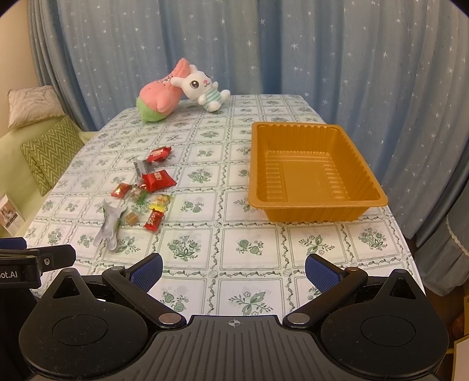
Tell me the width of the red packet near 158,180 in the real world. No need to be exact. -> 4cm
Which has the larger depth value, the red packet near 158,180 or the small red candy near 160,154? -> the small red candy
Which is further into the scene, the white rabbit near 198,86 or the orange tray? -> the white rabbit
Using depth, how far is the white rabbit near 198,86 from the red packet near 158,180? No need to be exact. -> 40cm
